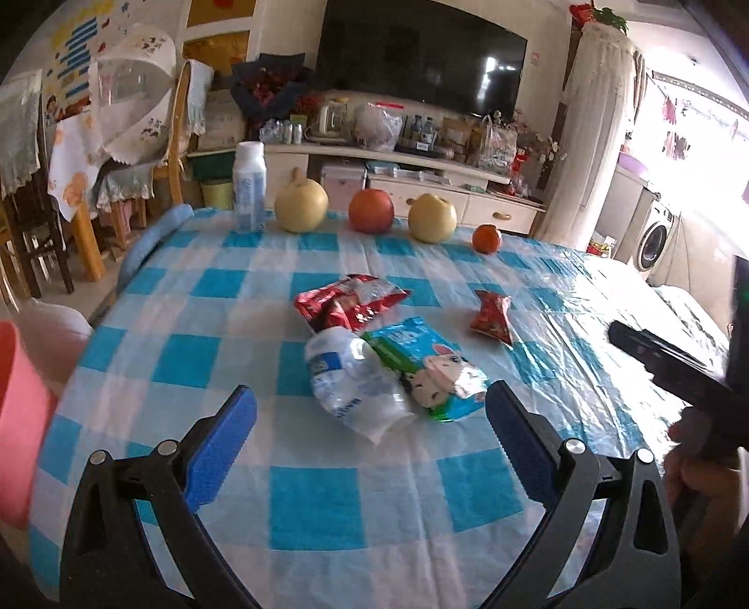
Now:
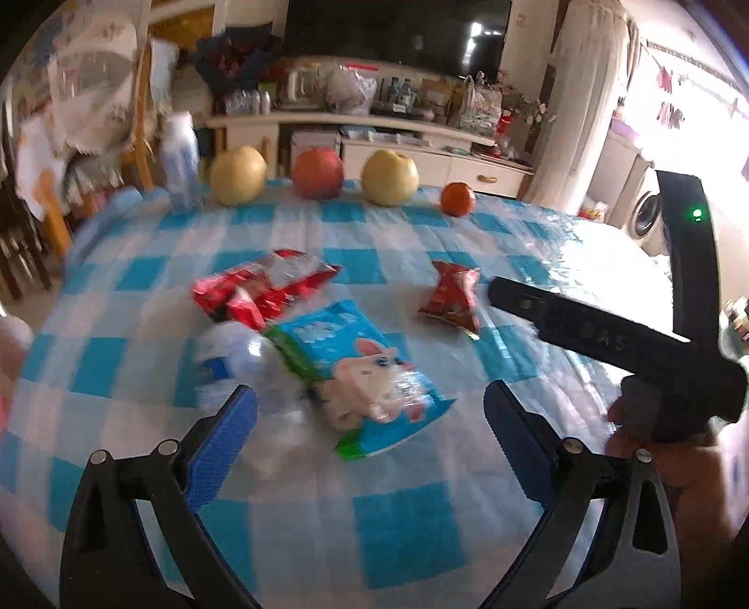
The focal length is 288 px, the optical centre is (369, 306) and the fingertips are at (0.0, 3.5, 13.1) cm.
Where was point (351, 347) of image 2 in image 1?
[431, 349]
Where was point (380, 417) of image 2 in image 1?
[460, 394]
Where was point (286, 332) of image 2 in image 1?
[379, 336]
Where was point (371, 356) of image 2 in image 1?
[446, 355]
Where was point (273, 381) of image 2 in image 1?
[376, 371]
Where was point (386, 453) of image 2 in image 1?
[458, 427]
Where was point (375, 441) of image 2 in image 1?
[457, 412]
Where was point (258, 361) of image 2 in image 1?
[361, 357]
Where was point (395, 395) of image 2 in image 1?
[468, 380]
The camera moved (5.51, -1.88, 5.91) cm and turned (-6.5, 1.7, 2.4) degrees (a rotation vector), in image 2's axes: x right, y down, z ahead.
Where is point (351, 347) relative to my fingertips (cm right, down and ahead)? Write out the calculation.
In image 1: (431, 349)
Lens distortion: small
With the camera's turn undone = (431, 349) rotated by (6.5, -1.7, -2.4) degrees = (423, 313)
Disparity in x = 423 - 351 = 72 px
Pixels from centre = 423 - 369 = 54 px
Depth = (focal length * move right - pixels from centre * move ahead) / disparity = (288 * 5.51 - 54 * 5.91) / 72 = (1586.88 - 319.14) / 72 = 1267.74 / 72 = 17.6 cm
Right of the camera = (x - centre x) * depth / focal length = (351 - 369) * 17.6 / 288 = -1.1 cm
Down from the camera = (y - centre y) * depth / focal length = (347 - 306) * 17.6 / 288 = 2.5 cm
From the fingertips = (right, down, depth) - fingertips = (-1.1, 2.5, 17.6) - (0.0, 3.5, 13.1) = (-1.1, -1.0, 4.5) cm
Between the fingers? no
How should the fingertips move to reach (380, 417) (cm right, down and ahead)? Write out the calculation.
In image 1: (460, 394)
Lens distortion: too large to triangulate
Depth by eye ≈ 13.8 cm
Right of the camera ≈ 0.5 cm
Down from the camera ≈ 5.6 cm
From the fingertips = (right, down, depth) - fingertips = (0.5, 5.6, 13.8) - (0.0, 3.5, 13.1) = (0.5, 2.1, 0.7) cm
Between the fingers? no
